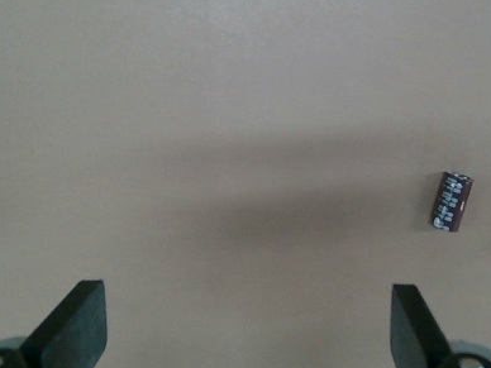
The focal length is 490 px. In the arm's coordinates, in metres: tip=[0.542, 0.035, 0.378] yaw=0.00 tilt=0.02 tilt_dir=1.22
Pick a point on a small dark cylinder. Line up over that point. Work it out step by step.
Small dark cylinder: pixel (453, 201)
Going straight down, the gripper lands at: (270, 138)
Gap right in the image: about 0.198 m
Gap up in the image: about -0.069 m
Image right, in the arm's axes = (cos(yaw), sin(yaw)) = (cos(0.00), sin(0.00)) = (1.000, 0.000)
Image up, in the arm's axes = (-sin(yaw), cos(yaw)) = (0.000, 1.000)
Move = gap right * image right + gap up * image up = 0.198 * (1.000, 0.000) + (-0.069) * (0.000, 1.000) = (0.198, -0.069) m
New position = tip + move = (0.542, 0.035) + (0.198, -0.069) = (0.740, -0.034) m
Length of the move = sqrt(0.198^2 + (-0.069)^2) = 0.210 m
Lined up before the move (within 0.02 m)? 0.210 >= 0.02, so no
